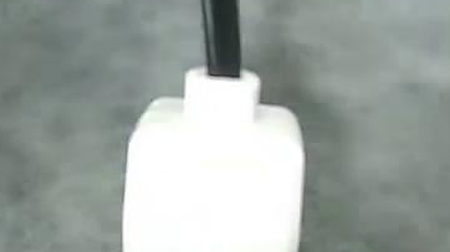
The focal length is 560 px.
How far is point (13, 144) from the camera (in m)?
0.113
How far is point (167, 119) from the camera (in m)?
0.095
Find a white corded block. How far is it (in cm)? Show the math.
Position in the image: (215, 160)
Edge pixels: (124, 213), (300, 227)
Size in the image = sqrt((300 - 124)^2 + (227 - 213)^2) = 177 px
Real size: about 3.1 cm
Distance = focal length * real size / size in the image = 560 * 3.1 / 177 = 9.8 cm
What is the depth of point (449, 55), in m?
0.107
